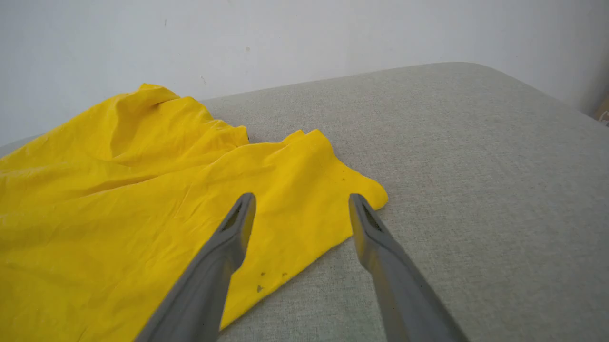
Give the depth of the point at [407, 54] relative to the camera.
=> 51.2 cm.
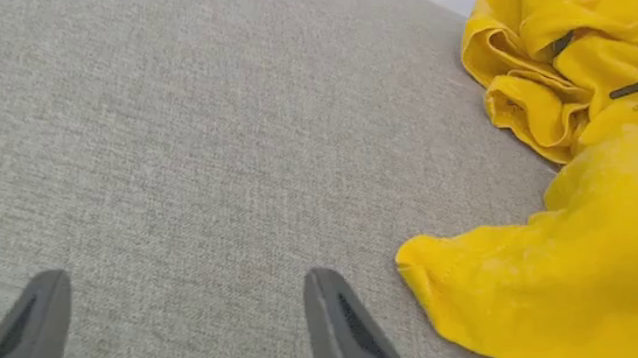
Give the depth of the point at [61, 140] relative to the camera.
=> 16.6 cm.
